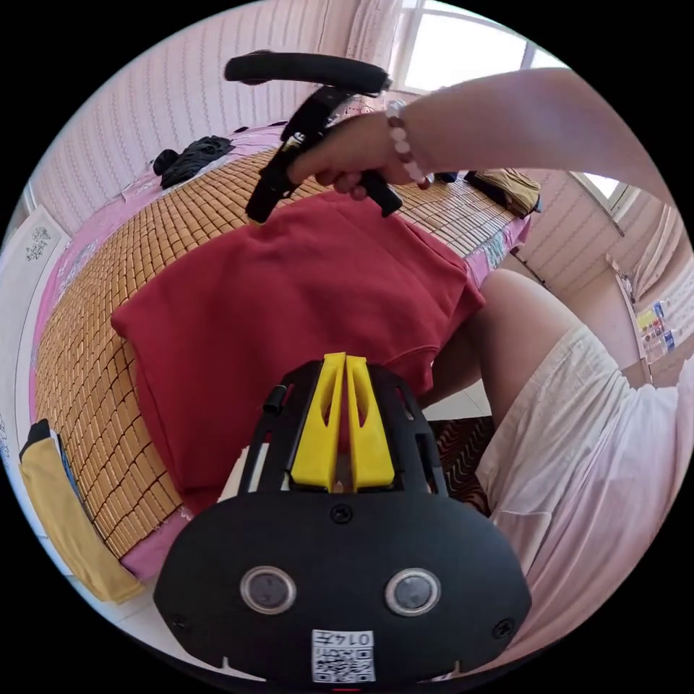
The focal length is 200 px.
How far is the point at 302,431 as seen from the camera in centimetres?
7.6

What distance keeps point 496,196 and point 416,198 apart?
1.278ft

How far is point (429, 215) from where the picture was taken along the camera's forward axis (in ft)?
1.15

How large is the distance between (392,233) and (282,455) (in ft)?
0.91

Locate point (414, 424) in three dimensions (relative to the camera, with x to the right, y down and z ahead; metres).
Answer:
(0.027, 0.029, 0.078)

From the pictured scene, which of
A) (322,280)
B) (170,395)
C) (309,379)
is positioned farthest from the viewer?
(322,280)

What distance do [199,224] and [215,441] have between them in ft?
1.33

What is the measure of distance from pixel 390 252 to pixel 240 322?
0.19m

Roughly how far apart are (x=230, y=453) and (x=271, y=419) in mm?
116

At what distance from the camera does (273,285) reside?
20.1cm

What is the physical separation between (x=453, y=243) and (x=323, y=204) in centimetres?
24.1

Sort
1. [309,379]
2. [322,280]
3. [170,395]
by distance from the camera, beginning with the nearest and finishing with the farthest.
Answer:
[309,379] → [170,395] → [322,280]

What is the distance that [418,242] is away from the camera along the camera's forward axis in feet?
0.78

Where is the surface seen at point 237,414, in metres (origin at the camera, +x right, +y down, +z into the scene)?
(-0.099, 0.053, 0.159)

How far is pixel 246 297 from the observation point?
0.627ft

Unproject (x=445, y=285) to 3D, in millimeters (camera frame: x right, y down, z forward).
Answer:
(122, -88, 235)

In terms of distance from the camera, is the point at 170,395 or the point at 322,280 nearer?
the point at 170,395

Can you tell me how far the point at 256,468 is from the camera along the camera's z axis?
6.1 centimetres

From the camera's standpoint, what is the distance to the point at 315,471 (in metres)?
0.06

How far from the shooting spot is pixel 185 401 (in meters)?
0.15

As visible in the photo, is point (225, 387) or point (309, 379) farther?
point (225, 387)

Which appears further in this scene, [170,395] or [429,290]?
[429,290]

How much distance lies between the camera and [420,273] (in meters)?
0.23
